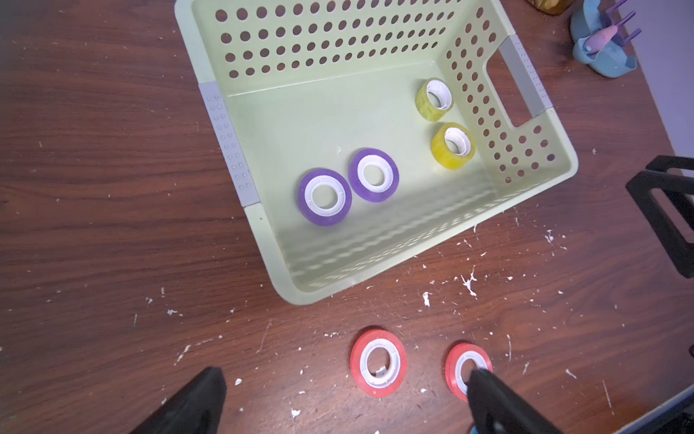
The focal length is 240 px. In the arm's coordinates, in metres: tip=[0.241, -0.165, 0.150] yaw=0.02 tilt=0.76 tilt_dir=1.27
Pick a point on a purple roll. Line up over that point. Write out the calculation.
Purple roll: pixel (324, 177)
Spot straight below the gripper: (304, 328)
Gap right in the image ~ 0.013 m
Gap up in the image ~ 0.137 m
Image right, in the arm's axes = (cos(yaw), sin(yaw)) = (cos(0.02), sin(0.02)) = (1.000, 0.020)
Image up, in the arm's axes = (-sin(yaw), cos(yaw)) = (-0.020, 1.000)
Move = gap right * image right + gap up * image up = 0.013 * (1.000, 0.020) + 0.137 * (-0.020, 1.000) = (0.010, 0.137) m
New position = tip + move = (0.241, -0.165) + (0.010, 0.137) = (0.251, -0.028) m
Length of the move = sqrt(0.010**2 + 0.137**2) = 0.137 m
Lined up before moving (within 0.02 m)? 0.137 >= 0.02, so no
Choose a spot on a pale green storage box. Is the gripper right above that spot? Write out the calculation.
Pale green storage box: pixel (314, 74)
Spot straight below the gripper: (304, 328)
Gap right in the image ~ 0.000 m
Gap up in the image ~ 0.250 m
Image right, in the arm's axes = (cos(yaw), sin(yaw)) = (cos(0.02), sin(0.02)) = (1.000, 0.020)
Image up, in the arm's axes = (-sin(yaw), cos(yaw)) = (-0.020, 1.000)
Move = gap right * image right + gap up * image up = 0.000 * (1.000, 0.020) + 0.250 * (-0.020, 1.000) = (-0.005, 0.250) m
New position = tip + move = (0.241, -0.165) + (-0.005, 0.250) = (0.236, 0.085) m
Length of the move = sqrt((-0.005)**2 + 0.250**2) = 0.250 m
Lined up (within 0.02 m)? 0.250 >= 0.02, so no
